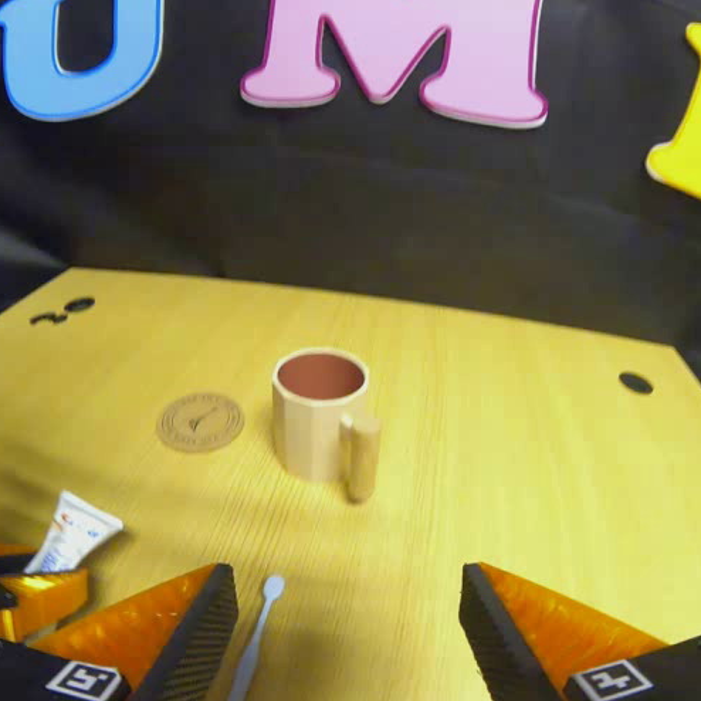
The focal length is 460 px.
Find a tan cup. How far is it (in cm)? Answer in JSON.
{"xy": [317, 378], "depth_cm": 40.6}
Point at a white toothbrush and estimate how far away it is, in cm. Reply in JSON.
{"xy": [271, 586], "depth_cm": 29.3}
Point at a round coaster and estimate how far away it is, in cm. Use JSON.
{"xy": [203, 420], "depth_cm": 44.5}
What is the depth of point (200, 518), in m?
0.342
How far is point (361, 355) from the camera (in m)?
0.552
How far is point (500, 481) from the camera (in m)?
0.387
